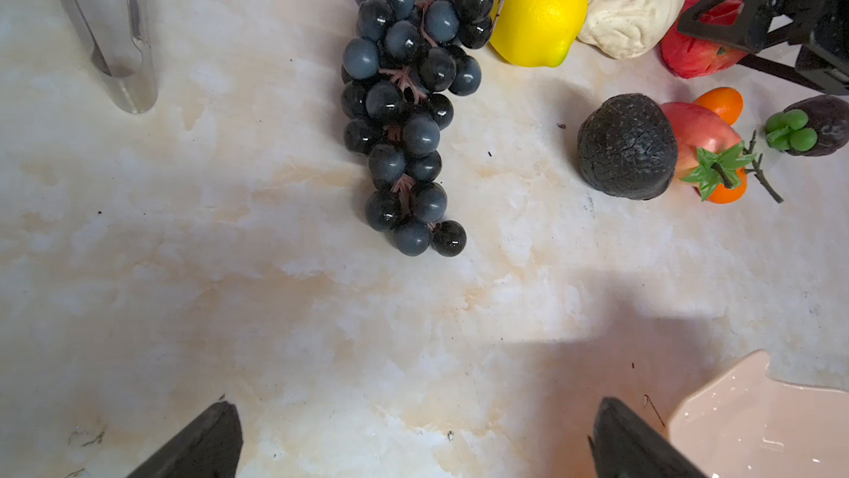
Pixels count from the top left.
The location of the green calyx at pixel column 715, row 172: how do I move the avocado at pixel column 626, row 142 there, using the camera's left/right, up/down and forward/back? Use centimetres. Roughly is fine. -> right: 10 centimeters, down: 1 centimeter, forward: 6 centimeters
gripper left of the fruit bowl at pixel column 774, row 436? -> yes
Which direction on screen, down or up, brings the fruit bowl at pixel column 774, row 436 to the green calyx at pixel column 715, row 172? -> up
